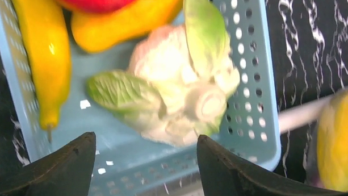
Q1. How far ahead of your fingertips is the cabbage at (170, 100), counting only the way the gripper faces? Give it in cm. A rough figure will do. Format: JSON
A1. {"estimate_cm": 5}

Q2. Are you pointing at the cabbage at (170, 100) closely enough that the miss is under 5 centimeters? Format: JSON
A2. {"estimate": true}

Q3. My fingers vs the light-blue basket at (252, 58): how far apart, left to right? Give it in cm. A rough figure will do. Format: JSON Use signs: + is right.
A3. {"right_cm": 10}

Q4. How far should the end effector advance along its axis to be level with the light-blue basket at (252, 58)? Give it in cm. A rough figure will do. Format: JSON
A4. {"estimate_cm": 11}

